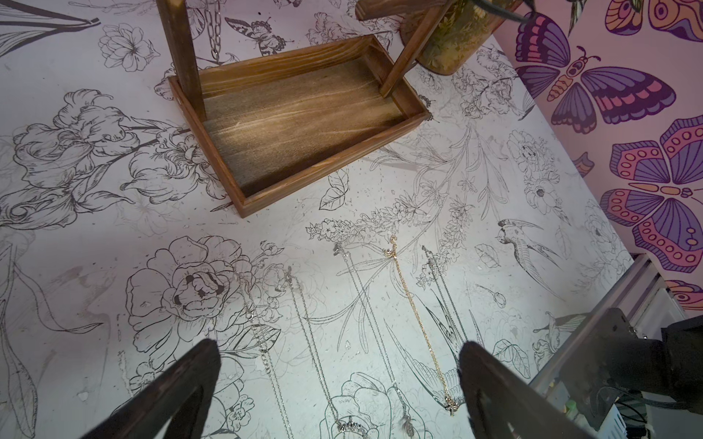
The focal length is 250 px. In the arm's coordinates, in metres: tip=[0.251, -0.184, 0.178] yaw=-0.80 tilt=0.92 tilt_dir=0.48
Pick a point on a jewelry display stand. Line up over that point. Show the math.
Jewelry display stand: at (286, 115)
Spot straight below the gripper: (281, 337)
Error right in the picture ≈ -0.016 m (measured in the arm's xy plane; from this camera angle, the point appears right of the landing spot)
Error up in the picture ≈ 0.249 m
Picture right, in the arm's axes = (cos(yaw), sin(yaw)) = (cos(-0.80), sin(-0.80)) = (0.697, -0.717)
Picture up, in the arm's axes = (-sin(yaw), cos(yaw)) = (0.717, 0.697)
Move = error right × picture right + error up × picture up = -0.016 × (0.697, -0.717) + 0.249 × (0.717, 0.697) = (0.167, 0.185) m
Goal = tip + move = (0.251, -0.184) + (0.167, 0.185) = (0.418, 0.001) m
Distance to move = √(0.167² + 0.185²) = 0.249 m
Lined up before moving (within 0.02 m)? 0.249 ≥ 0.02, so no
